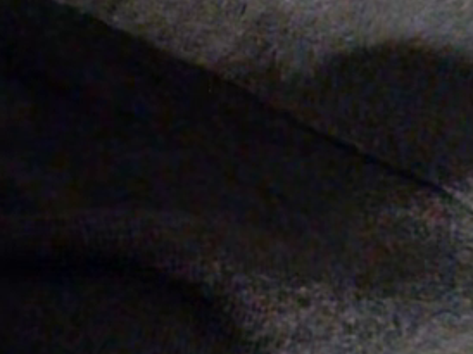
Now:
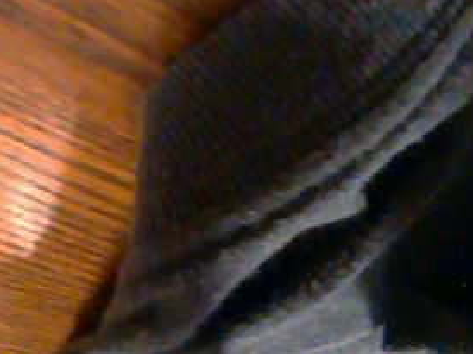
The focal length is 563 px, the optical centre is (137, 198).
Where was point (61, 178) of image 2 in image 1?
out of view
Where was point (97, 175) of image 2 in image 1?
out of view
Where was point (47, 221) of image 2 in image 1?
out of view
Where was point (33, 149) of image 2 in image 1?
out of view
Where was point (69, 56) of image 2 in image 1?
out of view
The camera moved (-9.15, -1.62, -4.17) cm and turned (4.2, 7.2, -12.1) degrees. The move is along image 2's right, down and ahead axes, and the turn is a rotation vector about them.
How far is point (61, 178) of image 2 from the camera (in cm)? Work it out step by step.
In image 1: out of view, so can't triangulate
Estimated depth ≈ 8.9 cm
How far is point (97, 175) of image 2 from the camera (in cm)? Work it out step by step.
In image 1: out of view, so can't triangulate
Estimated depth ≈ 9.0 cm
